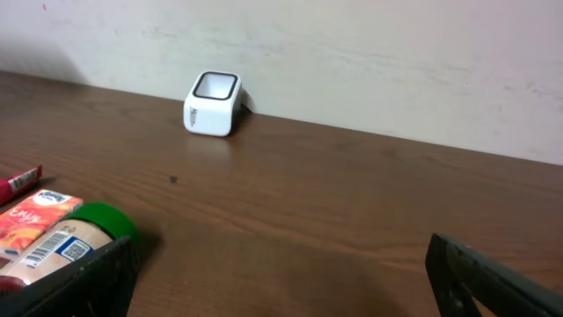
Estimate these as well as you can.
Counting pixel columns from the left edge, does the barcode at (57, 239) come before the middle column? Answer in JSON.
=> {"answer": "yes"}
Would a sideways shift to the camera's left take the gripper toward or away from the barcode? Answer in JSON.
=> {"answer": "toward"}
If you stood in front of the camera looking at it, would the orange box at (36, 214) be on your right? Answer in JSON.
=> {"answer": "yes"}
